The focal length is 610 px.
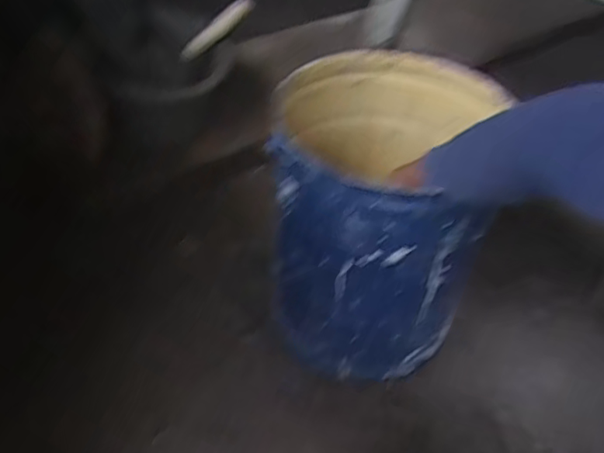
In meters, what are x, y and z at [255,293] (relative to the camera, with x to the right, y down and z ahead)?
(-0.073, 0.105, 0.948)

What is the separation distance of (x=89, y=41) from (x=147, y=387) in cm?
64.9

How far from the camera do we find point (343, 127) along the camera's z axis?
0.88 metres

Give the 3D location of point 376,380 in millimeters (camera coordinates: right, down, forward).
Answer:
(101, 211, 831)

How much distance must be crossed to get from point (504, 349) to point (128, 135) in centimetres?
74.7

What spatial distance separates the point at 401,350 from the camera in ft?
2.64

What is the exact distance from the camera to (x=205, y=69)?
113.3 centimetres

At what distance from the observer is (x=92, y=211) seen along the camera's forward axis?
1.06 m

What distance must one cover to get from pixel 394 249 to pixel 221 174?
617 millimetres

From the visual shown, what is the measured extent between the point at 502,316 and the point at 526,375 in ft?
0.31

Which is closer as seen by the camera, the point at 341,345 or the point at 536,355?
the point at 341,345

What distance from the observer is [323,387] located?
80.8cm

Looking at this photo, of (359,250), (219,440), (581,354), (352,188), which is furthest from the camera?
(581,354)

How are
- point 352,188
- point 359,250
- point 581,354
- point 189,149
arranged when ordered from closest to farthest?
point 352,188 → point 359,250 → point 581,354 → point 189,149

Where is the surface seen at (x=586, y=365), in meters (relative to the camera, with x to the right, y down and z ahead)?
(0.438, 0.215, 0.938)

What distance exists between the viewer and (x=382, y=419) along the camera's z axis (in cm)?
80.6

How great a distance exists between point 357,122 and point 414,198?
0.997ft

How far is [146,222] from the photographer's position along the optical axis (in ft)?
3.38

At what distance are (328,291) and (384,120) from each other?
27.8 centimetres

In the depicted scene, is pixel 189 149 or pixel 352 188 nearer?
pixel 352 188

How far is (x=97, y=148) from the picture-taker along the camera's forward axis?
112.3 cm

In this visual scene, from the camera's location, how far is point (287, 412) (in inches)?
30.67
